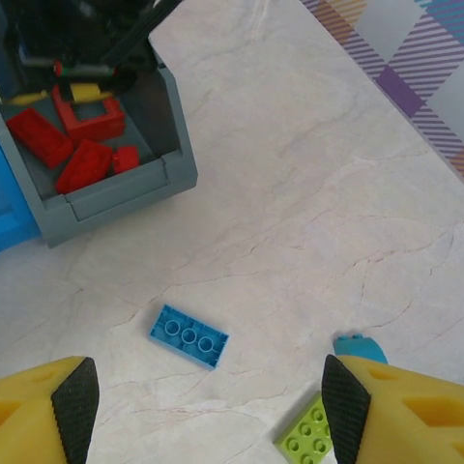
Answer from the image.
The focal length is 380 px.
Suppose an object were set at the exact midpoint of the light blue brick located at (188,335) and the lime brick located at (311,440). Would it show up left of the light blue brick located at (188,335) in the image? No.
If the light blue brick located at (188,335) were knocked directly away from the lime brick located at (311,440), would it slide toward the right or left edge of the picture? Left.
